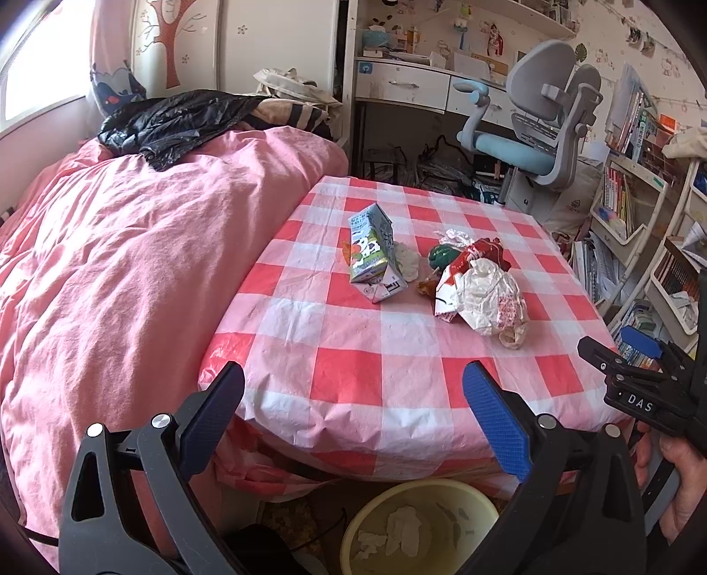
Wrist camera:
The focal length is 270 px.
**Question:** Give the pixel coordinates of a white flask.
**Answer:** not found

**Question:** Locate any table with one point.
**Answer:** (353, 376)

